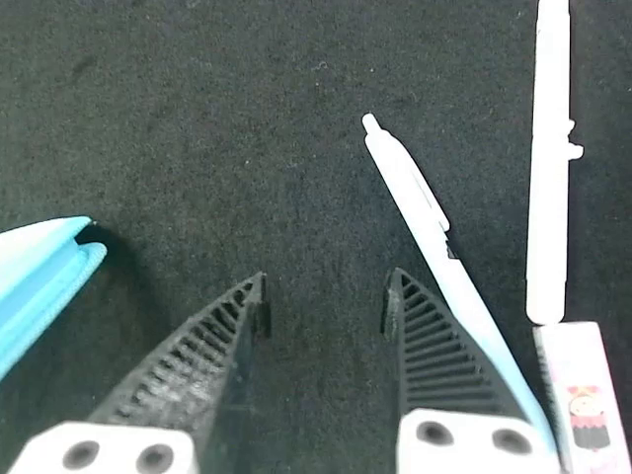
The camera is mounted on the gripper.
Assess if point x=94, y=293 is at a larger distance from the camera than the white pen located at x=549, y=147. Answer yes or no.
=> yes
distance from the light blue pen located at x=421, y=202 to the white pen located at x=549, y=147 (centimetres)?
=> 5.3 cm
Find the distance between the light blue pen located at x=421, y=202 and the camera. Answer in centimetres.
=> 18.3 cm
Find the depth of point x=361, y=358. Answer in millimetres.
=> 174 mm
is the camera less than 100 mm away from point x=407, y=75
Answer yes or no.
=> no
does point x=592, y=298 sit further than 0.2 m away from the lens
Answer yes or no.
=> no
